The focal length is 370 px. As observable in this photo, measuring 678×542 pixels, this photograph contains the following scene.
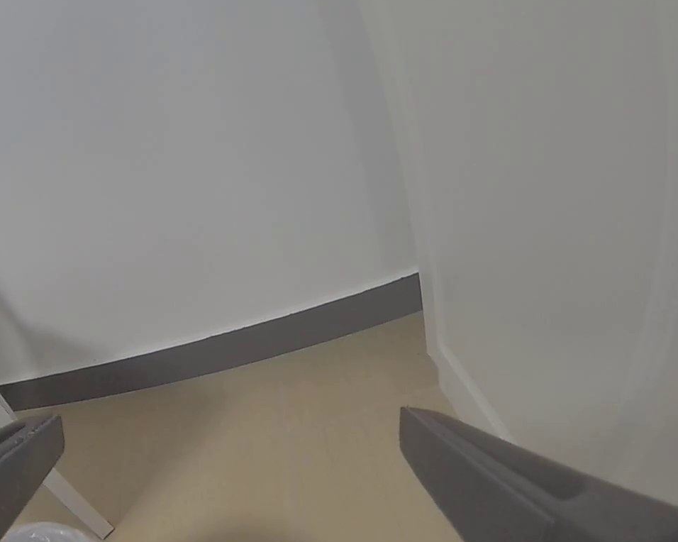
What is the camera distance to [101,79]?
1.518 feet

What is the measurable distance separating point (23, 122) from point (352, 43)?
0.60 m

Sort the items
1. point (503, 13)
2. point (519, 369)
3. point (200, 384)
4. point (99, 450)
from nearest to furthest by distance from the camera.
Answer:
1. point (503, 13)
2. point (519, 369)
3. point (99, 450)
4. point (200, 384)

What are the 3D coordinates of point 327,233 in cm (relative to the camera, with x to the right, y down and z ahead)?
(-2.0, -6.9, 68.9)

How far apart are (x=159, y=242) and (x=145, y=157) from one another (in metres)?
0.16

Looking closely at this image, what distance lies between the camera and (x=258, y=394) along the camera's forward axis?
688 millimetres

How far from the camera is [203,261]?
0.65m

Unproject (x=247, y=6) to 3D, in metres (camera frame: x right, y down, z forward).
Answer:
(-0.123, -0.419, 0.485)

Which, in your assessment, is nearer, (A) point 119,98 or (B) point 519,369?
(B) point 519,369

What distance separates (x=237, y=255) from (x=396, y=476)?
0.45 m

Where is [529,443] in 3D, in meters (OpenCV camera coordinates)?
(0.180, 0.154, 0.320)

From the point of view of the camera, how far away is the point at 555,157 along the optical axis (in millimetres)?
198

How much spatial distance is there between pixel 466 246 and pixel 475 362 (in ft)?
0.46

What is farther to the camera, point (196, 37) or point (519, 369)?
point (196, 37)

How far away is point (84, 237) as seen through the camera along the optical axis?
22.26 inches

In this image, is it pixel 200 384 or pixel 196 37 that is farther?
pixel 200 384

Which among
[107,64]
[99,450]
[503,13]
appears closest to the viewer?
[503,13]

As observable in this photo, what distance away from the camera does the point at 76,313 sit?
62.3cm

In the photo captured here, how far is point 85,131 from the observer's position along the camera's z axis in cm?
49.0

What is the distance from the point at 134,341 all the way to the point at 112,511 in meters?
0.34

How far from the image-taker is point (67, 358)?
0.66 meters

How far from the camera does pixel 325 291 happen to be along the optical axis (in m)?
0.74

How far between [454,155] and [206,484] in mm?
572
